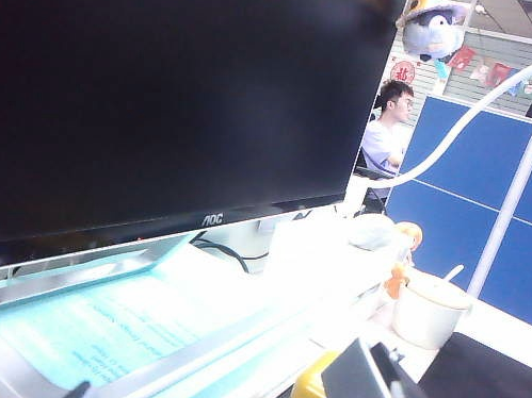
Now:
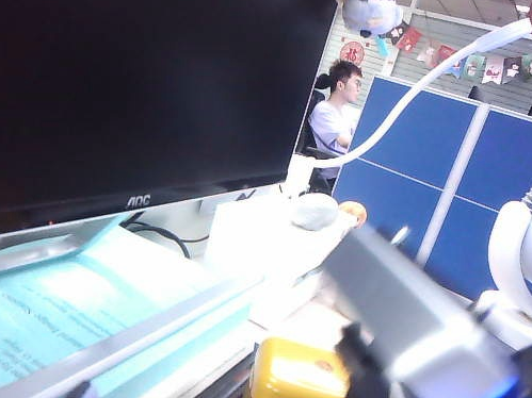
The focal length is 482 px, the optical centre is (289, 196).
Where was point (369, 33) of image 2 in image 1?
[429, 57]
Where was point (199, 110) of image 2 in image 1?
[268, 134]
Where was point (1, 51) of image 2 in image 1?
[107, 86]
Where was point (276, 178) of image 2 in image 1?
[334, 198]
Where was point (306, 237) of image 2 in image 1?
[363, 257]
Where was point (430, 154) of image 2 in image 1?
[485, 174]
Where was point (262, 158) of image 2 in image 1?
[323, 178]
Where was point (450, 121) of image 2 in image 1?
[507, 141]
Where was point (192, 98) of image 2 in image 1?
[262, 123]
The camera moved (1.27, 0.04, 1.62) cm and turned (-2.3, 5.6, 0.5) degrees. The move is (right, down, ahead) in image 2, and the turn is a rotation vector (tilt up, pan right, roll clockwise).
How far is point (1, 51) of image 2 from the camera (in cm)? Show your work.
In image 1: (107, 86)
Lens distortion: small
Without the rotation = (107, 86) rotated by (2.3, -5.6, -0.5) degrees = (48, 62)
Disparity in x = 48 − 1 = 47 px
Pixels from centre = 48 − 289 = -241 px
Depth = (focal length × move right − pixels from centre × move ahead) / disparity = (482 × 1.27 − (-241) × 1.62) / 47 = (612.14 − (-390.42)) / 47 = 1002.56 / 47 = 21.3 cm
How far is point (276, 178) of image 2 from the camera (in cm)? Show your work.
In image 1: (334, 198)
Lens distortion: small
Without the rotation = (334, 198) rotated by (2.3, -5.6, -0.5) degrees = (287, 178)
Disparity in x = 287 − 276 = 11 px
Pixels from centre = 287 − 289 = -2 px
Depth = (focal length × move right − pixels from centre × move ahead) / disparity = (482 × 1.27 − (-2) × 1.62) / 11 = (612.14 − (-3.24)) / 11 = 615.38 / 11 = 55.9 cm
